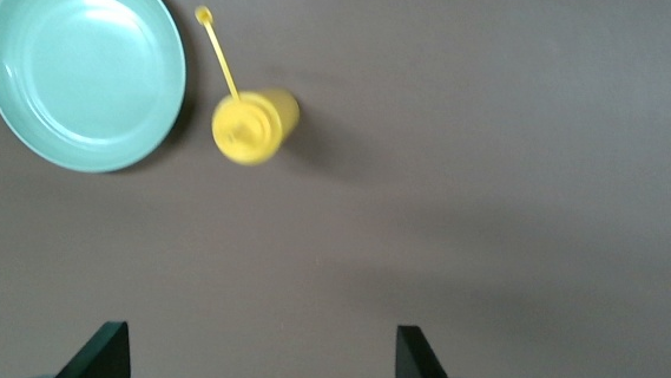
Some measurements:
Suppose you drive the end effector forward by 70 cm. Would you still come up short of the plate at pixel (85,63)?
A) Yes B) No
B) No

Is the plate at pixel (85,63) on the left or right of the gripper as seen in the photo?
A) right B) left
B) left

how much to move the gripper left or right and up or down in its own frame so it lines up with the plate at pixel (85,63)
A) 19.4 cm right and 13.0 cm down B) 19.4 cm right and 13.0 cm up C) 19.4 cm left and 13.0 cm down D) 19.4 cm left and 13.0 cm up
D) 19.4 cm left and 13.0 cm up

